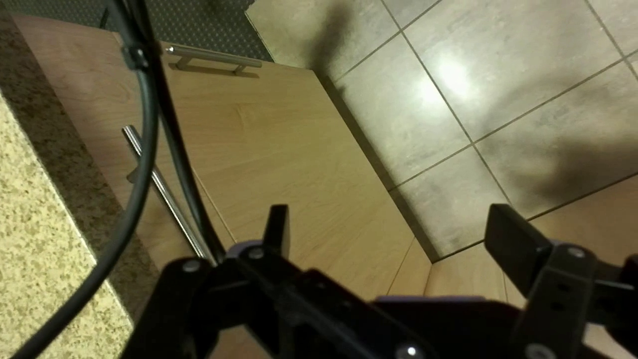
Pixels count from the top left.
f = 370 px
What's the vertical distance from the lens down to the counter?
The camera is at 6.3in.
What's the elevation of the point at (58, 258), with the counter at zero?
It's 0.0in up.
